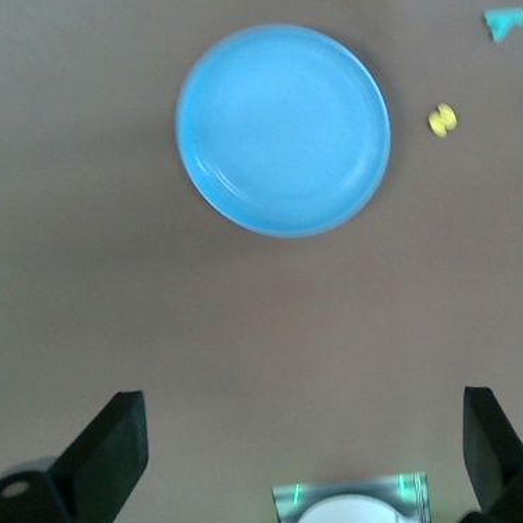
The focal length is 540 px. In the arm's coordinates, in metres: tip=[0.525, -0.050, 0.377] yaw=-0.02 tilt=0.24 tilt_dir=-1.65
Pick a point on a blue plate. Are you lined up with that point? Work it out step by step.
Blue plate: pixel (283, 119)
Spot straight below the gripper: (336, 133)
Error right in the picture ≈ -0.050 m
Error up in the picture ≈ 0.014 m
Picture right, in the arm's axes = (cos(yaw), sin(yaw)) = (cos(-0.02), sin(-0.02)) = (1.000, -0.020)
Picture up, in the arm's axes = (-sin(yaw), cos(yaw)) = (0.020, 1.000)
Move = error right × picture right + error up × picture up = -0.050 × (1.000, -0.020) + 0.014 × (0.020, 1.000) = (-0.050, 0.015) m
New position = tip + move = (0.525, -0.050) + (-0.050, 0.015) = (0.475, -0.035) m
Distance to move = √((-0.050)² + 0.015²) = 0.052 m
Lined up (within 0.02 m)? 0.052 ≥ 0.02, so no
